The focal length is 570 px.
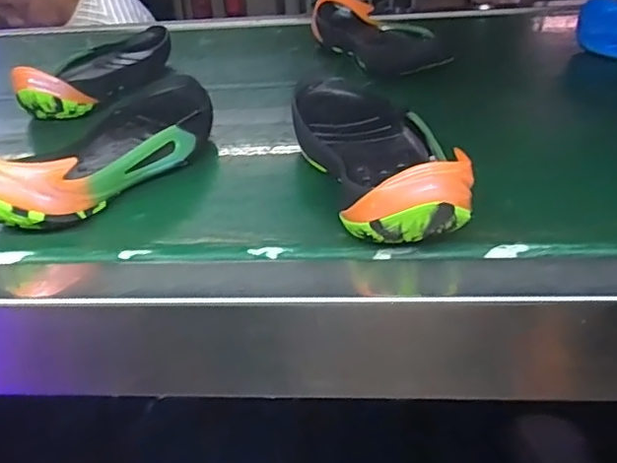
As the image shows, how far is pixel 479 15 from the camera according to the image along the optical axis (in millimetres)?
922

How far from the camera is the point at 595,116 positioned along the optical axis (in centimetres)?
81.0

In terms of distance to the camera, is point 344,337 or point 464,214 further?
point 344,337

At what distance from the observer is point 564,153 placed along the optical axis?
949mm

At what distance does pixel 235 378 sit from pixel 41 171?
0.396 meters

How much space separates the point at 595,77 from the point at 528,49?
14.2cm

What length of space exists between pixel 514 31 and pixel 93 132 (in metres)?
0.654

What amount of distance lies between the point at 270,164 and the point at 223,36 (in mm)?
491

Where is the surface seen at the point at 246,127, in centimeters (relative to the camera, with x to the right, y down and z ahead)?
(-5.9, -9.9, 53.5)

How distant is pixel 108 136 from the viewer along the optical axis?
487 mm

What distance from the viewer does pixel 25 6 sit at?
113.9cm

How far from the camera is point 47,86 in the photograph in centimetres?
53.4

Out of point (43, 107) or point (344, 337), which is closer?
point (43, 107)

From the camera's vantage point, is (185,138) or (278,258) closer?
(278,258)

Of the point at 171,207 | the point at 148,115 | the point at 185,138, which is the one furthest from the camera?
the point at 148,115

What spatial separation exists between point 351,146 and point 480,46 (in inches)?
24.04

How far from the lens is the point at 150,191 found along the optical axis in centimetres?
42.3

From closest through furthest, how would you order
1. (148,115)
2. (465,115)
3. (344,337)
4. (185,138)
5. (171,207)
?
(171,207), (185,138), (148,115), (344,337), (465,115)

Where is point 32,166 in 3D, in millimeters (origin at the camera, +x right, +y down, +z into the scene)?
(-180, -42, 358)

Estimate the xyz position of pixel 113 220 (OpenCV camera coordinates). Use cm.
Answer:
(-13.6, -0.8, 38.7)

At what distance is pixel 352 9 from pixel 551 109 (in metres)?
0.355

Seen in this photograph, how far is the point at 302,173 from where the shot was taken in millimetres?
441

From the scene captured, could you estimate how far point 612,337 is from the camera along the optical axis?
50.3 cm
